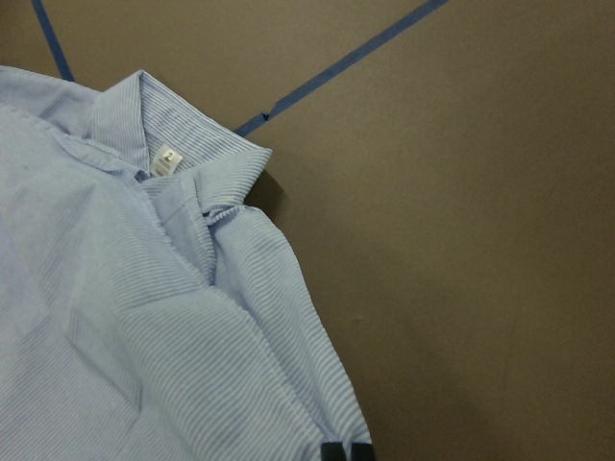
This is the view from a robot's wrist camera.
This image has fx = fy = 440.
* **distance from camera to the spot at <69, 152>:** 32cm
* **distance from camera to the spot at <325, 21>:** 35cm
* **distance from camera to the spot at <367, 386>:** 25cm
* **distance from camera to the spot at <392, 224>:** 28cm
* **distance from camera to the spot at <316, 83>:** 33cm
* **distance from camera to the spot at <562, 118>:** 28cm
